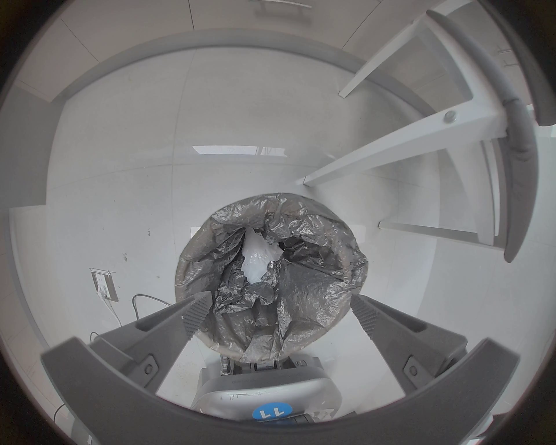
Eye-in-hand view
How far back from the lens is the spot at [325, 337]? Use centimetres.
52.3cm
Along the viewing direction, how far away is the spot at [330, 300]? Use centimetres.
19.9cm
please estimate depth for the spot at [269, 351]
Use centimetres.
18.1cm
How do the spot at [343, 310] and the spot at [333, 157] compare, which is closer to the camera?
the spot at [343, 310]
